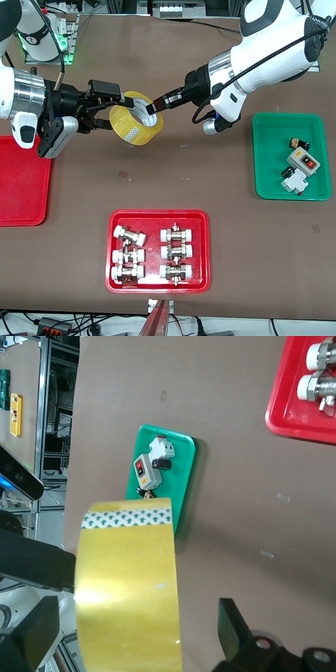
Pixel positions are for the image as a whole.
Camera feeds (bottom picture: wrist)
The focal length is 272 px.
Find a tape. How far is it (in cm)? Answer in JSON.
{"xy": [130, 596], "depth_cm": 11.3}
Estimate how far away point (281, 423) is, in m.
0.532
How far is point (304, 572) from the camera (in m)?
0.521
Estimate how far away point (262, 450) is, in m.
0.582
